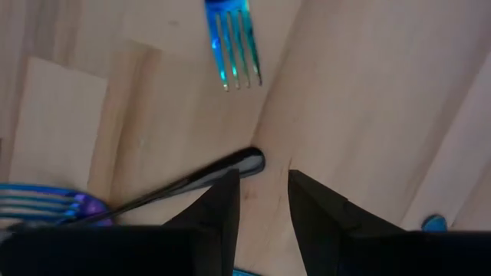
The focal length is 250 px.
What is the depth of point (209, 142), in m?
0.161
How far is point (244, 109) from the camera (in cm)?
15.9
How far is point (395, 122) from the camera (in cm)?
17.7
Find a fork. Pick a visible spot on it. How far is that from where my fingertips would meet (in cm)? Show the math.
Where the fingertips would meet: pixel (270, 183), depth ≈ 11.0 cm
Fork: pixel (224, 20), depth ≈ 14.2 cm
Forward = object depth - fingertip depth = 14.2 - 11.0 = 3.2 cm
Right of the fingertips ≈ -2.3 cm
Down from the fingertips ≈ -8.8 cm
Straight-line distance = sqrt(forward^2 + right^2 + down^2) = sqrt(3.2^2 + (-2.3)^2 + (-8.8)^2) = 9.6 cm
